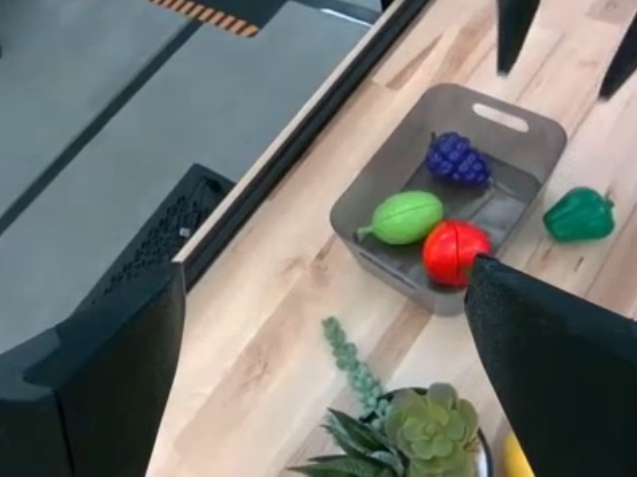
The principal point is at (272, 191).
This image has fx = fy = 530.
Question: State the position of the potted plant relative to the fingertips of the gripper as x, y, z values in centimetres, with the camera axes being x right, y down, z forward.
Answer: (9.0, 15.5, 25.9)

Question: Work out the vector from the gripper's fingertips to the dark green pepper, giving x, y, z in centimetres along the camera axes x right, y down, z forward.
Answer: (25.6, 0.4, 34.4)

